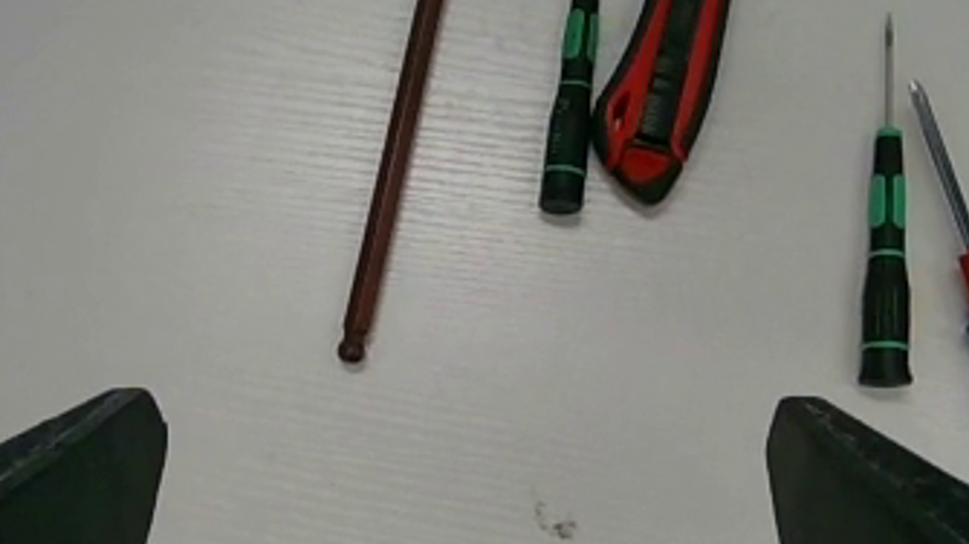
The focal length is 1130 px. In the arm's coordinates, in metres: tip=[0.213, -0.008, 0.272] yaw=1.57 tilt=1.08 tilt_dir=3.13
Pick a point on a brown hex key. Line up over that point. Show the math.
Brown hex key: at (400, 134)
Going straight down, the gripper lands at: (479, 481)
Error right in the image ≈ -0.030 m
Error up in the image ≈ 0.129 m
Image right, in the arm's axes = (cos(yaw), sin(yaw)) = (cos(1.57), sin(1.57)) = (0.001, 1.000)
Image up, in the arm's axes = (-sin(yaw), cos(yaw)) = (-1.000, 0.001)
Move = error right × image right + error up × image up = -0.030 × (0.001, 1.000) + 0.129 × (-1.000, 0.001) = (-0.129, -0.030) m
New position = tip + move = (0.213, -0.008) + (-0.129, -0.030) = (0.084, -0.038) m
Length of the move = √((-0.129)² + (-0.030)²) = 0.132 m
Lined up to begin with (within 0.02 m)? 0.132 ≥ 0.02, so no
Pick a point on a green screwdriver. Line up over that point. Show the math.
Green screwdriver: at (577, 111)
Going straight down, the gripper lands at: (479, 481)
Error right in the image ≈ 0.036 m
Error up in the image ≈ 0.135 m
Image right, in the arm's axes = (cos(yaw), sin(yaw)) = (cos(1.57), sin(1.57)) = (0.001, 1.000)
Image up, in the arm's axes = (-sin(yaw), cos(yaw)) = (-1.000, 0.001)
Move = error right × image right + error up × image up = 0.036 × (0.001, 1.000) + 0.135 × (-1.000, 0.001) = (-0.135, 0.036) m
New position = tip + move = (0.213, -0.008) + (-0.135, 0.036) = (0.078, 0.028) m
Length of the move = √((-0.135)² + 0.036²) = 0.140 m
Lined up to begin with (within 0.02 m)? 0.140 ≥ 0.02, so no
